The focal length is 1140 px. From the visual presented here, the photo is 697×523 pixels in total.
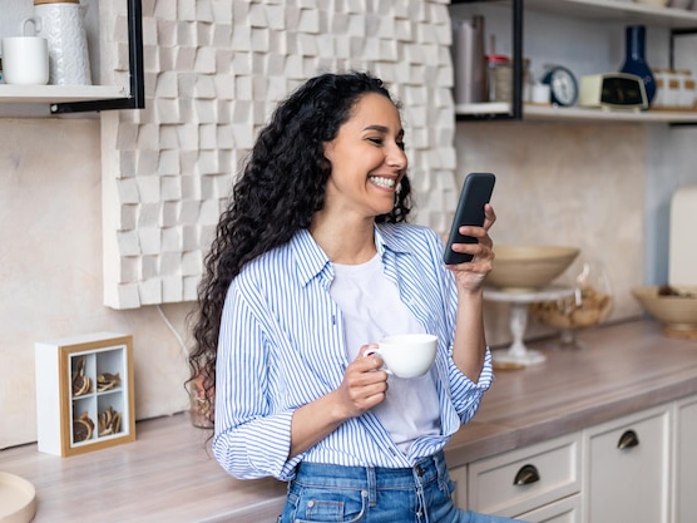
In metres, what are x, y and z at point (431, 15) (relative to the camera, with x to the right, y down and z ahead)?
(0.20, -0.59, 2.75)

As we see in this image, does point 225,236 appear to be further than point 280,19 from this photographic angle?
No

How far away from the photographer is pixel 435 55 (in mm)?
2758

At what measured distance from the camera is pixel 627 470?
2612mm

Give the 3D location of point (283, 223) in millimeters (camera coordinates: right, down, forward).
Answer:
(-107, -62, 1879)

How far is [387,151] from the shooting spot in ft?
6.07

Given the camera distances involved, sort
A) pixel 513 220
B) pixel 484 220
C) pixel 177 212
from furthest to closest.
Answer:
pixel 513 220 > pixel 177 212 > pixel 484 220

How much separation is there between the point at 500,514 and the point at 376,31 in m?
1.13

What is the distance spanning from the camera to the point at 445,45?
2787mm

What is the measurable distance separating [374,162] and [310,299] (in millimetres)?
243

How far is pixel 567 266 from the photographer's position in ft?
9.81

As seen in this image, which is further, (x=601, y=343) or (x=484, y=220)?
(x=601, y=343)

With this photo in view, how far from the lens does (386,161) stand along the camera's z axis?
1847 millimetres

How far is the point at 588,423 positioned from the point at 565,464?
10 cm

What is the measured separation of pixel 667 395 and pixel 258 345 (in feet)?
4.10

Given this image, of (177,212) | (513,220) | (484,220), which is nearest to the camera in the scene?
(484,220)

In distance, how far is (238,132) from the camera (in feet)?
7.76

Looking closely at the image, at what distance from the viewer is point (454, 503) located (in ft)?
7.09

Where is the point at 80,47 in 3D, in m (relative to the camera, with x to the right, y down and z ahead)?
(-0.46, -0.37, 1.96)

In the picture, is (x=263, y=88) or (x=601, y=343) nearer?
(x=263, y=88)

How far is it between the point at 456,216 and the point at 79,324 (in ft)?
2.73

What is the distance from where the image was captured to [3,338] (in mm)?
2120

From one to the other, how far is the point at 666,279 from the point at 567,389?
1.27m
